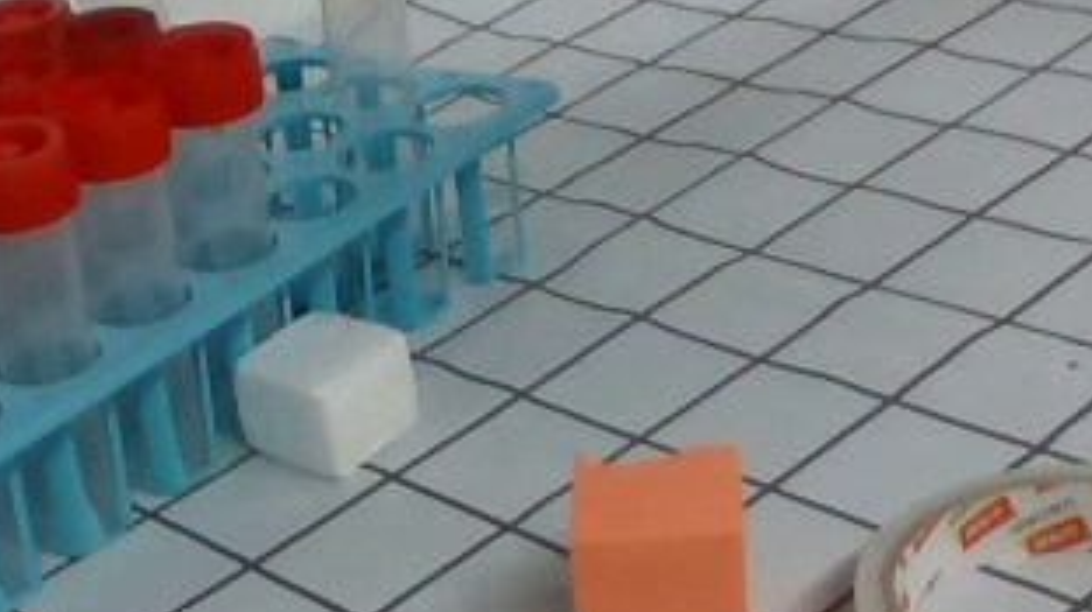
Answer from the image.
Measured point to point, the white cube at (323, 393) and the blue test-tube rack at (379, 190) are 3.0 inches apart.
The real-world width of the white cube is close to 1.9 inches.
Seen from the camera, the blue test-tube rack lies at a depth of 23.2 inches.
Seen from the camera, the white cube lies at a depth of 21.4 inches.
